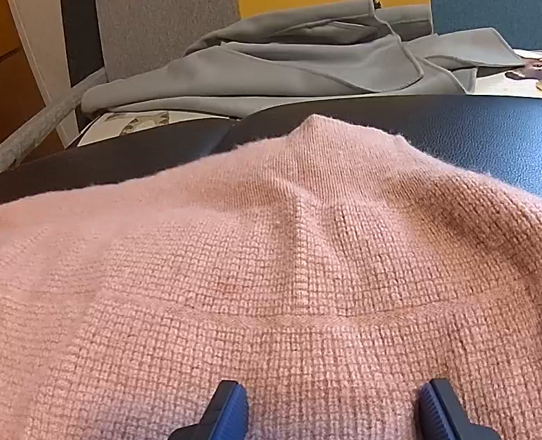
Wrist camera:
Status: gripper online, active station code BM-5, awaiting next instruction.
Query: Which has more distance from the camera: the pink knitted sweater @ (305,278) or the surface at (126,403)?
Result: the pink knitted sweater @ (305,278)
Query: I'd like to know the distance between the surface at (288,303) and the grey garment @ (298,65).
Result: 591 mm
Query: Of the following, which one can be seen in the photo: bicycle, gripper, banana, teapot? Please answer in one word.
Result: Gripper
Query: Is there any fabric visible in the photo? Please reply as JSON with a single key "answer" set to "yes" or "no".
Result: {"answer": "yes"}
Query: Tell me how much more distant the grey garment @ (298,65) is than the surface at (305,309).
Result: 525 mm
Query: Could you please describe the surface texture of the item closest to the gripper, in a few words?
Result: Chunky, ribbed knit texture
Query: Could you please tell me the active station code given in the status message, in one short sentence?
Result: The active station code is BM-5.
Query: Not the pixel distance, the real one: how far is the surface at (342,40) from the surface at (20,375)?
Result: 696 mm
